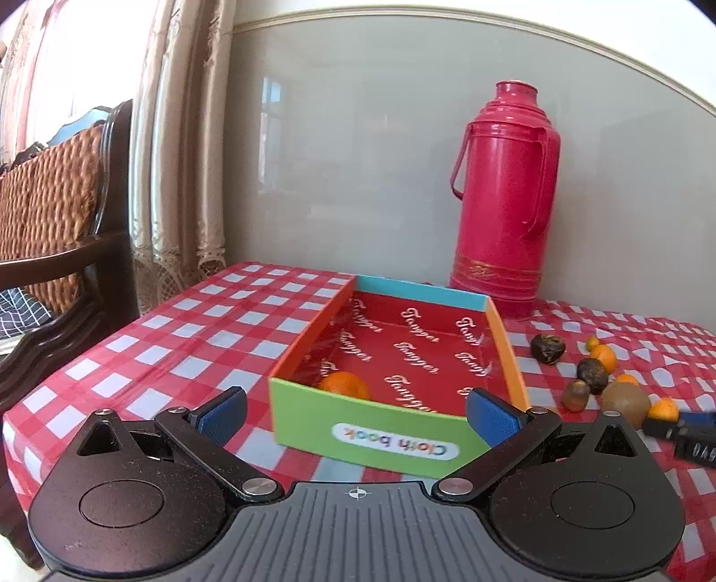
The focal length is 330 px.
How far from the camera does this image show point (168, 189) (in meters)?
0.524

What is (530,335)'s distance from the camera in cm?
41.6

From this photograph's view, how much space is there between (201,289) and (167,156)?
27.5 cm

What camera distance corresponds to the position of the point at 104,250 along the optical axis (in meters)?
0.550

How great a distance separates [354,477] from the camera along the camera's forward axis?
19.9 centimetres

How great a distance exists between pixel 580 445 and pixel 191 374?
306 mm

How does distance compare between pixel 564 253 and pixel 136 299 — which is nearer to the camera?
pixel 564 253

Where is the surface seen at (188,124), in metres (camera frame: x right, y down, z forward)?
(-0.329, -0.361, 0.518)

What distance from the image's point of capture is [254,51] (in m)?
0.534

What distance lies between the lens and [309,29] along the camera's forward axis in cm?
49.8

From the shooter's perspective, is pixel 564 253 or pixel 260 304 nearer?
pixel 260 304

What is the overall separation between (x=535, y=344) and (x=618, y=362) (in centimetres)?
14.5

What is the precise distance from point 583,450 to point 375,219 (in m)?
0.585

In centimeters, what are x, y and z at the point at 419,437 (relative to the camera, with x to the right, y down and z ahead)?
(3.7, 7.5, 18.5)

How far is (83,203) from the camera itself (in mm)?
547

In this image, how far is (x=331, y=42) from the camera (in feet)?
1.650

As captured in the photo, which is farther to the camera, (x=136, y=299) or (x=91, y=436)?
(x=136, y=299)

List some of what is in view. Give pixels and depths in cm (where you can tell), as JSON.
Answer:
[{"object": "curtain", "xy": [179, 157], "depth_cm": 53.1}, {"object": "orange", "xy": [346, 386]}, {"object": "wicker-backed wooden chair", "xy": [54, 215]}, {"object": "tall pink thermos", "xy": [501, 197], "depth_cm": 41.1}]
